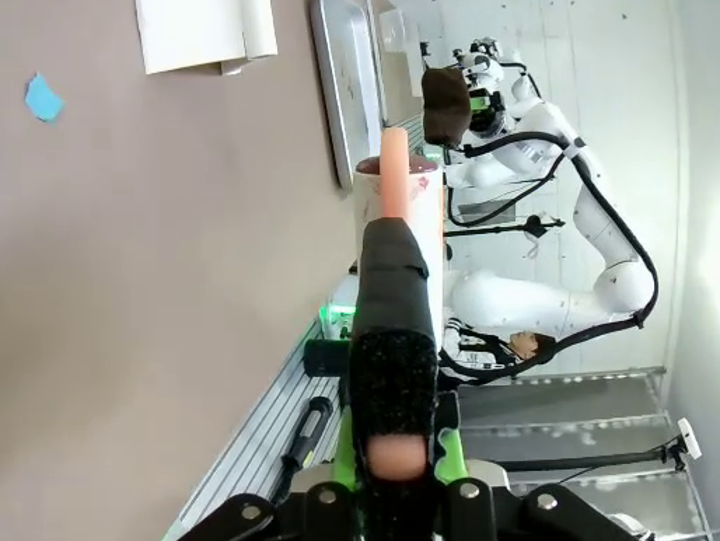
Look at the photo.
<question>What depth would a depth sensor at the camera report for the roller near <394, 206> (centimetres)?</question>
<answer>16</answer>
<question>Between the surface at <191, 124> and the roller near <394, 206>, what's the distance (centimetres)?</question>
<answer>33</answer>
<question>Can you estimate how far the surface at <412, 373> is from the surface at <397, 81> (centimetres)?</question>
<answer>244</answer>
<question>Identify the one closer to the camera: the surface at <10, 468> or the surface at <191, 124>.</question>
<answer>surface at <10, 468></answer>
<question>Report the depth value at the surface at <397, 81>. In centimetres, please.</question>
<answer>235</answer>
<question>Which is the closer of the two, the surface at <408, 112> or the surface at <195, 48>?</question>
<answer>surface at <195, 48></answer>
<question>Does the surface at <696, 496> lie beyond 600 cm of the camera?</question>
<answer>Nope.</answer>
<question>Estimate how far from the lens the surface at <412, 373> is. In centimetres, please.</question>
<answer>10</answer>
